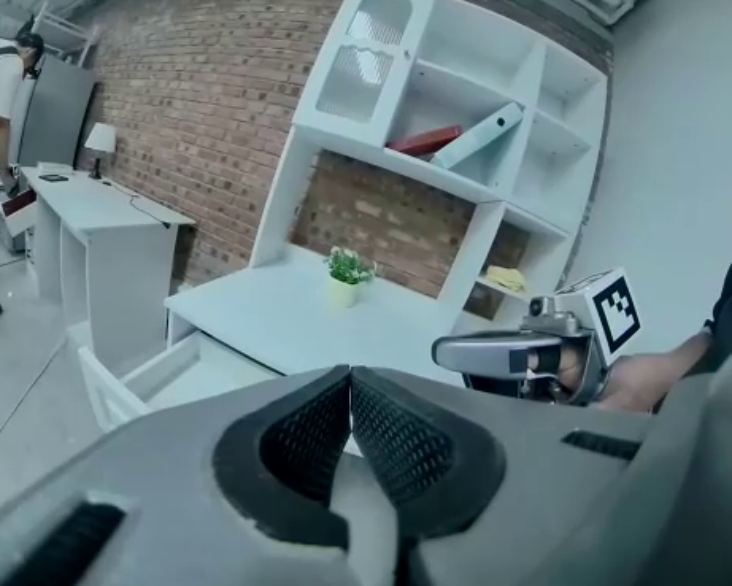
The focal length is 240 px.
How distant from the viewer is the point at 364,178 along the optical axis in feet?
3.058

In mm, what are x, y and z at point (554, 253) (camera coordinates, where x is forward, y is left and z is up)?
(714, -654, 112)

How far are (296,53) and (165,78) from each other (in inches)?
34.99

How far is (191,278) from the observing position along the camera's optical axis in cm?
115.7

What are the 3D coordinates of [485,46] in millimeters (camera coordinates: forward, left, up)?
(597, -505, 937)

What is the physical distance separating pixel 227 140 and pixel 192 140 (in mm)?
242

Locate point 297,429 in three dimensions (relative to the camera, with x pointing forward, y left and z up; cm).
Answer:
(7.2, 2.1, -4.4)

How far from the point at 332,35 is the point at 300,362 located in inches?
37.49

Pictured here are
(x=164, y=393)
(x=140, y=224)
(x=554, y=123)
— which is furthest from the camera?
(x=140, y=224)

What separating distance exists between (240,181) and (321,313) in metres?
0.795

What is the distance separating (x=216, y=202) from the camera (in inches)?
39.85

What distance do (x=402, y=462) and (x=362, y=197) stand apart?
3.266ft

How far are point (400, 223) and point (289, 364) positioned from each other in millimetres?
744

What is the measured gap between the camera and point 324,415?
8.7 centimetres

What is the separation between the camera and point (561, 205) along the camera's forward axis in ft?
2.335

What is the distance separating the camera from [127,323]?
2.774ft

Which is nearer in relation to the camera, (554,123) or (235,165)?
(554,123)

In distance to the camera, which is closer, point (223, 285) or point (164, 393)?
point (164, 393)

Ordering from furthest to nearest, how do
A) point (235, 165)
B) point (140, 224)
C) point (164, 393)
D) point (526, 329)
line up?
1. point (235, 165)
2. point (140, 224)
3. point (164, 393)
4. point (526, 329)

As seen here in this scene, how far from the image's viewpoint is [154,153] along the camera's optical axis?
3.093ft

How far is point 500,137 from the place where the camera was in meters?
0.690

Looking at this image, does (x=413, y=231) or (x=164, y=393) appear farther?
(x=413, y=231)

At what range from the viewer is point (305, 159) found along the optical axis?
79.8 centimetres
